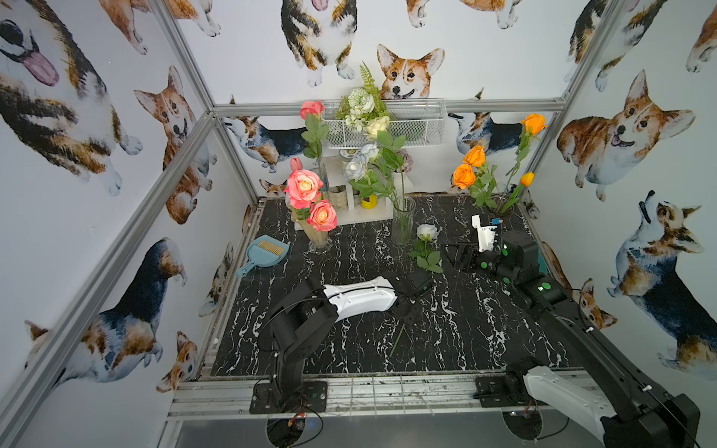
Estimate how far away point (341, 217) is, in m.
1.163
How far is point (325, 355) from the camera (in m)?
0.826
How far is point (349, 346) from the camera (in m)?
0.841
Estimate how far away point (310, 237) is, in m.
0.987
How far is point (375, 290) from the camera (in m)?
0.587
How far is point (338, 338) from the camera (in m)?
0.856
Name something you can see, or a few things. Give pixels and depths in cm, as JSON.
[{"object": "orange tulip", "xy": [527, 178], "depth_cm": 85.7}, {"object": "clear glass cylinder vase", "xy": [403, 209], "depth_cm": 99.9}, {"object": "purple glass vase", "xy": [499, 205], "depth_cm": 95.0}, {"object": "woven small jar", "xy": [337, 195], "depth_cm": 113.6}, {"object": "teal dustpan with brush", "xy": [264, 251], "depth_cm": 104.6}, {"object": "yellow fluted vase", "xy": [319, 243], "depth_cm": 104.0}]
